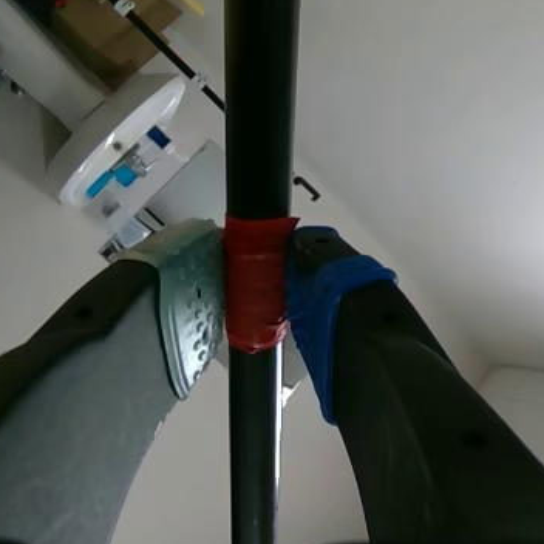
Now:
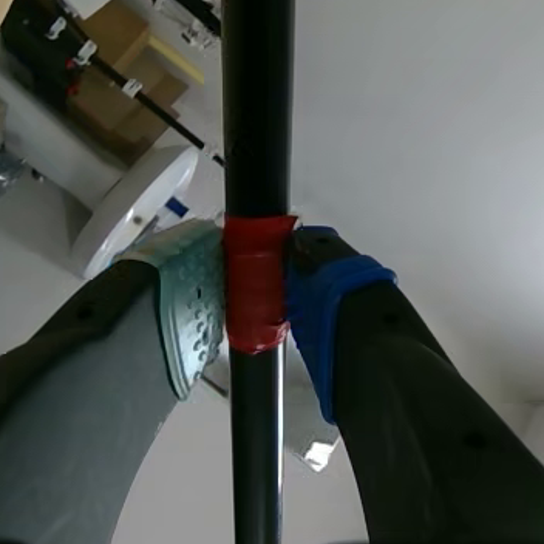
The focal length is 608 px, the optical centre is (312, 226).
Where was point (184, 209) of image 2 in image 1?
[166, 140]
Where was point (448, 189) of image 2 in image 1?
[436, 147]
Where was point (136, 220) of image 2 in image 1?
[116, 146]
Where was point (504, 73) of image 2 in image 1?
[509, 34]
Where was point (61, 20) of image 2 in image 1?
out of view
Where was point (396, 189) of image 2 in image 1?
[383, 142]
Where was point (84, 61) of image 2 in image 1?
out of view
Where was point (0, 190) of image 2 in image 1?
out of view
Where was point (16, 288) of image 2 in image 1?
out of view
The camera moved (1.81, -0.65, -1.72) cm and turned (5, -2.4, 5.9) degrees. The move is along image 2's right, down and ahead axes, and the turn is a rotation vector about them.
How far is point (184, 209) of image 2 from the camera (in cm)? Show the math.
Match in image 1: (166, 140)
Lens distortion: small
Without the rotation = (166, 140) rotated by (-5, 2.4, -5.9) degrees = (188, 208)
Parallax in x = 188 - 184 = 4 px, too small to triangulate
Estimated depth: about 238.9 cm
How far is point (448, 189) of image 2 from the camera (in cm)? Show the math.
Match in image 1: (436, 147)
Lens distortion: small
Without the rotation = (436, 147) rotated by (-5, 2.4, -5.9) degrees = (455, 186)
Parallax in x = 455 - 448 = 7 px, too small to triangulate
Estimated depth: about 187.8 cm
